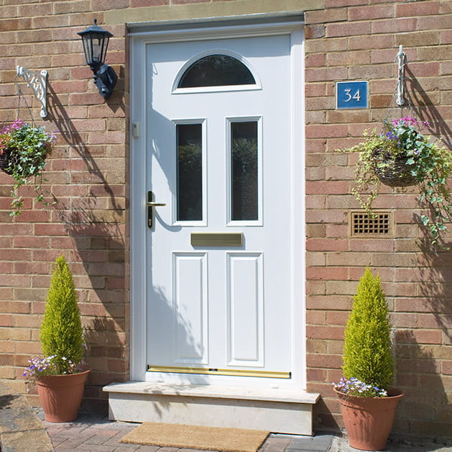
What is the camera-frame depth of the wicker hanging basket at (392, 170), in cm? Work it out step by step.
Edges: (374, 168), (412, 168)
Real span across the line of sight ≈ 23.2 cm
Span in the image = 412 - 374 = 38 px
Focal length ≈ 640 px
Depth = focal length · real span / span in the image = 640 · 23.2 / 38 = 390.7 cm
